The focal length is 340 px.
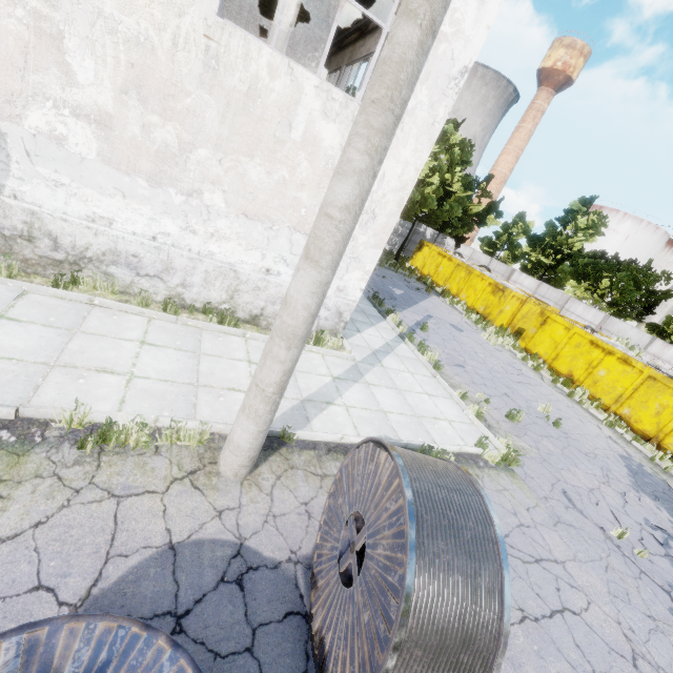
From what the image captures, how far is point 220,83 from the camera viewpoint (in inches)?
234

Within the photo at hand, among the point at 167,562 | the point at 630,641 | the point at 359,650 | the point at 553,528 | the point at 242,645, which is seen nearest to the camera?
the point at 359,650

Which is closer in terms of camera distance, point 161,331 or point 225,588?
point 225,588

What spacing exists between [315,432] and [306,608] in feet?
8.39

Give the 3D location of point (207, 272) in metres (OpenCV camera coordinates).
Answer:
(-2.90, -1.43, 7.57)

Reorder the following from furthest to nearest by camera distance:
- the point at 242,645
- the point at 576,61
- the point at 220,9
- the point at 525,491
the point at 576,61 → the point at 525,491 → the point at 220,9 → the point at 242,645

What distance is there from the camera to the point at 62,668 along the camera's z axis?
199cm

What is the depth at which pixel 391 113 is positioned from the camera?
285cm

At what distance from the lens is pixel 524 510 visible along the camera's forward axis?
6602mm

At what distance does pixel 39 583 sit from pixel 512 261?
1583 inches

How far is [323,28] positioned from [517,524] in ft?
70.9

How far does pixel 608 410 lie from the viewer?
49.9 feet

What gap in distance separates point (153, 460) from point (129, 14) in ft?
22.0

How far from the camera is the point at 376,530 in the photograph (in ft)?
9.46

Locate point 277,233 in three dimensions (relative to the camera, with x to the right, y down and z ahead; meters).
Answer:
(-1.34, -2.31, 7.57)

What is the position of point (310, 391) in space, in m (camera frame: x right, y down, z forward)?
(-0.54, 1.16, 7.09)

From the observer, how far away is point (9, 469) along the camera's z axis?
11.7 ft

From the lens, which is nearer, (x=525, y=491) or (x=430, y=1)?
(x=430, y=1)

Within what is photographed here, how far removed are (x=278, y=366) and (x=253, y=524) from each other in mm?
2024

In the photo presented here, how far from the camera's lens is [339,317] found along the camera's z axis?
30.2ft

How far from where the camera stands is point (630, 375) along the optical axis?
14.8 metres

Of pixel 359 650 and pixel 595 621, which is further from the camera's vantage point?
pixel 595 621

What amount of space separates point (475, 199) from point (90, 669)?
8557cm
